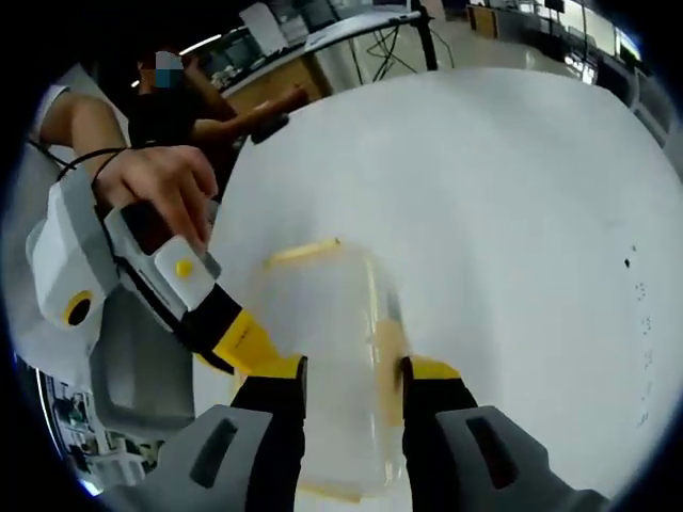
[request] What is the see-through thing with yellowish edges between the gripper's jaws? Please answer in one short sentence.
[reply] It looks like a clear plastic container.
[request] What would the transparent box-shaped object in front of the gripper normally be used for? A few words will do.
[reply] Storing food or small items
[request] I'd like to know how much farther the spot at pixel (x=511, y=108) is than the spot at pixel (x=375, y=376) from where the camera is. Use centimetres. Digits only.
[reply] 6.6
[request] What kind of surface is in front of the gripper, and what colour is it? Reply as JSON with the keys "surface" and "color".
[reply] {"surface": "table", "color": "white"}
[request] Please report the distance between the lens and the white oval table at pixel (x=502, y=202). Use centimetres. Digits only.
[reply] 19.2
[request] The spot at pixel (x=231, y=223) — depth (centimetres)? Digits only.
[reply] 33.3
